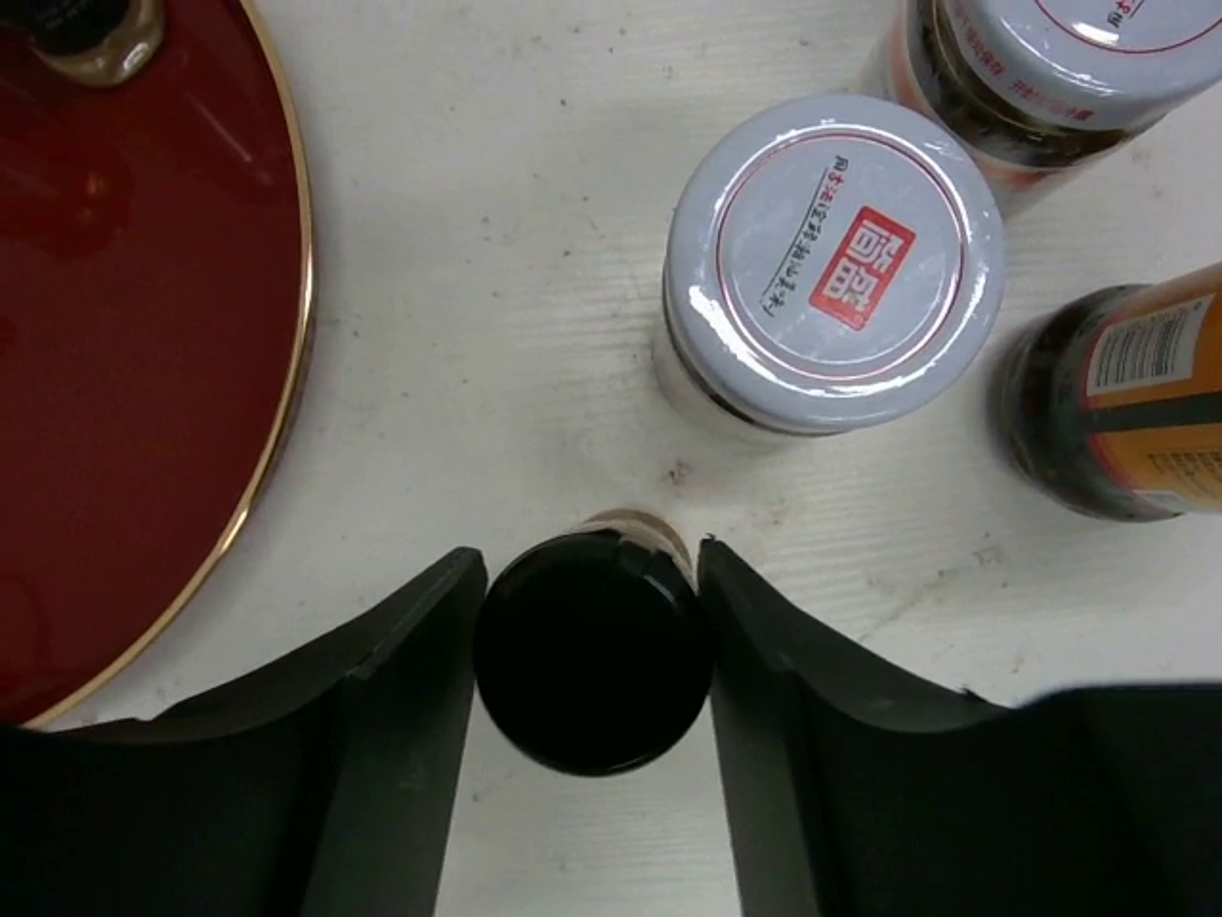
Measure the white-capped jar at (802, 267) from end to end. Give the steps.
True size ≈ 6.0 cm
Endpoints: (665, 267), (1003, 267)
Apparent size = 1003 - 665 = 338 px
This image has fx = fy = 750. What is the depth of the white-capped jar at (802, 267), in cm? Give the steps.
Depth = focal length × true size / apparent size = 750 × 6.0 / 338 = 13.3 cm
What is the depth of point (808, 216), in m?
0.135
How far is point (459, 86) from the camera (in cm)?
23.2
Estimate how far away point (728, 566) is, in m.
0.127
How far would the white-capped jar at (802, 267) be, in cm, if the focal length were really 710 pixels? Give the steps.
Depth = focal length × true size / apparent size = 710 × 6.0 / 338 = 12.6 cm
